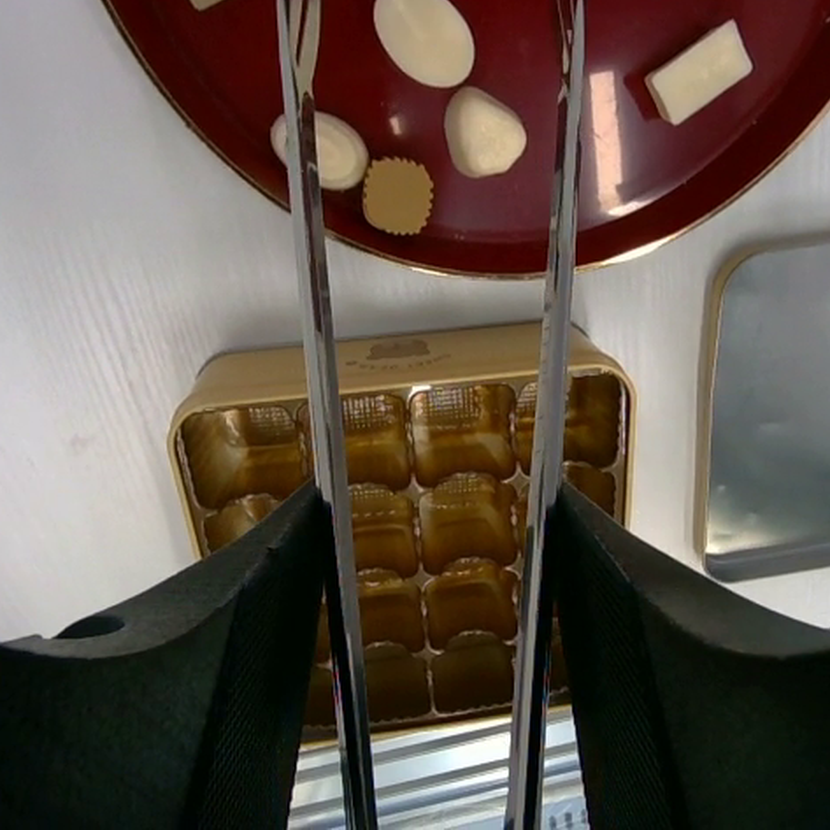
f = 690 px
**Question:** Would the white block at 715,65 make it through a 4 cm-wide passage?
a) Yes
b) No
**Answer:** a)

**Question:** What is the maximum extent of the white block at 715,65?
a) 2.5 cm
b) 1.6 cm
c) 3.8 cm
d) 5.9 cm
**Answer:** c)

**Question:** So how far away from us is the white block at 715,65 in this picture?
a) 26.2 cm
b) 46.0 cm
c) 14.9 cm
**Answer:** a)

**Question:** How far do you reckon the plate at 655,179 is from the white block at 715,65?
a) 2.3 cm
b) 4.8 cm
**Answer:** b)

